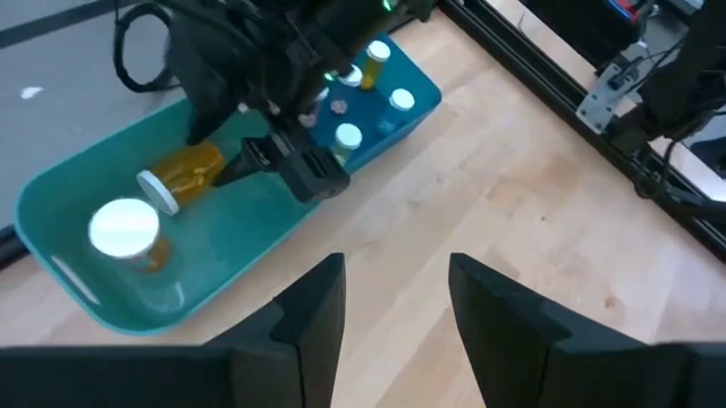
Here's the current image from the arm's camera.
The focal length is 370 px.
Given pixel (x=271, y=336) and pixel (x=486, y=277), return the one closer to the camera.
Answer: Pixel (x=271, y=336).
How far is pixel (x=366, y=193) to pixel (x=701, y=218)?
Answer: ~51.3 centimeters.
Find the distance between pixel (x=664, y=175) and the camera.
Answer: ~55.1 centimeters.
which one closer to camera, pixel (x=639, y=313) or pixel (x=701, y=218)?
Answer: Pixel (x=639, y=313).
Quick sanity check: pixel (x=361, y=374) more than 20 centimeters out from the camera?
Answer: Yes.
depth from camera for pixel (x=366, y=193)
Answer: ~42.0 centimeters.
